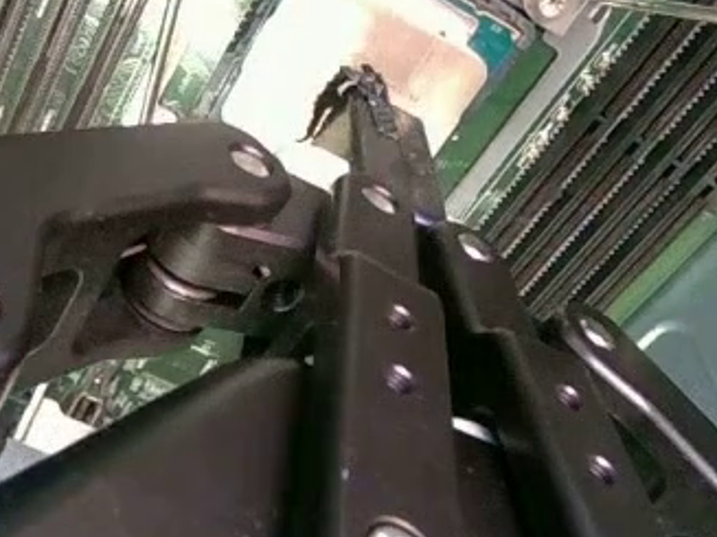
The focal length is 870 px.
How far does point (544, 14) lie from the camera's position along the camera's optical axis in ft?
0.549

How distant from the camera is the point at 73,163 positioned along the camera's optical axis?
9.4 cm

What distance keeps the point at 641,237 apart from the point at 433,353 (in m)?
0.123

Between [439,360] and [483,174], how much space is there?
10.5 cm

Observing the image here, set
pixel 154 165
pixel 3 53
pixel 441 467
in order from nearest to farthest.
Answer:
pixel 441 467
pixel 154 165
pixel 3 53

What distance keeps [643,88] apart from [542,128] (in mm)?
22

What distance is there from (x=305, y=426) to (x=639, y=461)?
0.181 ft

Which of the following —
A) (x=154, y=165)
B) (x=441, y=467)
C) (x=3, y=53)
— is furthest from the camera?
(x=3, y=53)

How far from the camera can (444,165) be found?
0.626ft

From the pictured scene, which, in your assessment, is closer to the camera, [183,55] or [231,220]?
[231,220]

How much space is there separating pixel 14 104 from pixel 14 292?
0.119 meters

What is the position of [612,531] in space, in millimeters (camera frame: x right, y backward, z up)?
(23, -82, -24)

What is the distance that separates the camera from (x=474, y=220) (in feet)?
0.652

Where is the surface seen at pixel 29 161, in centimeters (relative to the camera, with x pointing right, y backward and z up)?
(-3.5, -9.0, 1.1)

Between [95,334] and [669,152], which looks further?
[669,152]

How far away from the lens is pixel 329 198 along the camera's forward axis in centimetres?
12.6

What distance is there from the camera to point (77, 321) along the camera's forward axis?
104 millimetres

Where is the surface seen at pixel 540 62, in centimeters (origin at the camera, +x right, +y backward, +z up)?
(3.7, -17.7, 4.2)

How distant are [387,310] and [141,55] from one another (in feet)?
0.337

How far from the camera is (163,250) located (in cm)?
10.9

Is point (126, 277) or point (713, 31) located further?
point (713, 31)

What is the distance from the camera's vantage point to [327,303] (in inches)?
3.75

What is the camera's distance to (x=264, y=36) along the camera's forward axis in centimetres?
16.6
